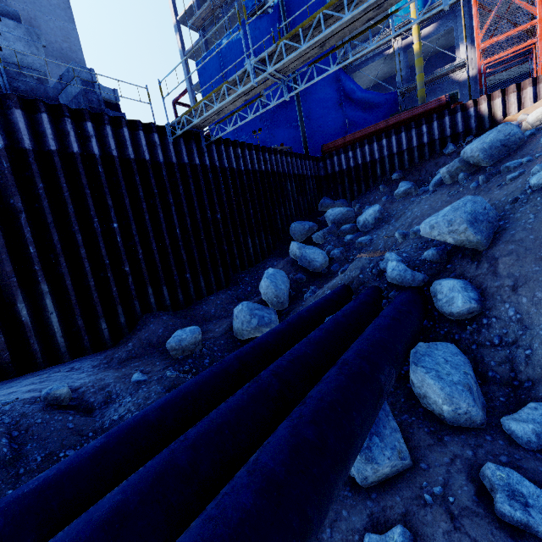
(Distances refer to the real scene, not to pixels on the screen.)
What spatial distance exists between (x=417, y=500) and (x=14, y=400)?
612 cm

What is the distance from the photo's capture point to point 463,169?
32.8 ft

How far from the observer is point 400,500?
2766 millimetres

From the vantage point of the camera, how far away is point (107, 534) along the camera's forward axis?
1760 millimetres

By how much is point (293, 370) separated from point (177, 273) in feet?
23.3

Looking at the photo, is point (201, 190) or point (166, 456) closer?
point (166, 456)

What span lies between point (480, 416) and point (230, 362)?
3223 millimetres

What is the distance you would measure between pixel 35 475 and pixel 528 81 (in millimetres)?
19481

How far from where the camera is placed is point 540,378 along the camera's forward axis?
3672 millimetres

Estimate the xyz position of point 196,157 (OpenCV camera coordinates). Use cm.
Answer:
(-285, -430, 1030)

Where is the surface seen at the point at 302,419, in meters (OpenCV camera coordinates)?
(0.28, 1.32, 2.41)

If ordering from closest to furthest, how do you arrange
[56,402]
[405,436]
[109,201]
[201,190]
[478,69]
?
[405,436] → [56,402] → [109,201] → [201,190] → [478,69]

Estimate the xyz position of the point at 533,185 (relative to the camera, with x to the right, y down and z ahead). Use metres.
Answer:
(5.44, -1.78, 5.60)

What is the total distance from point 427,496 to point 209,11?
40.8 metres

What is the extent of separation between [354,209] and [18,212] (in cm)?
1423

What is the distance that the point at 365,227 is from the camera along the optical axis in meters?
12.6

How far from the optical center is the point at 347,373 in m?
2.99

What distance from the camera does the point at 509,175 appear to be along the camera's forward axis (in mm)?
7055

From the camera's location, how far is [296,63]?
289 inches

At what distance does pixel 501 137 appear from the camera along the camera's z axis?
29.3 ft

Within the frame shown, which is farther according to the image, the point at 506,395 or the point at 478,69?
the point at 478,69

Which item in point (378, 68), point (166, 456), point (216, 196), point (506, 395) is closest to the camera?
point (166, 456)

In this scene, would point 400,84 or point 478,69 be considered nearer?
point 478,69
